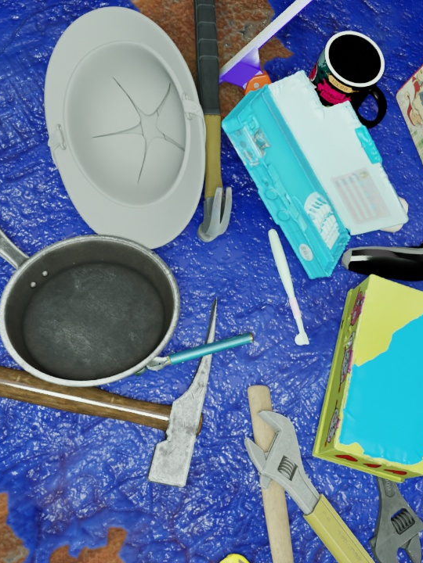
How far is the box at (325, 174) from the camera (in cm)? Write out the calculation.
Edges: (240, 100), (335, 268)
Physical size ~ 22.5 cm
Size in the image = sqrt((335 - 240)**2 + (268 - 100)**2) = 193 px
Focal length ~ 720 px
Distance from the camera = focal length * physical size / size in the image = 720 * 22.5 / 193 = 83.9 cm
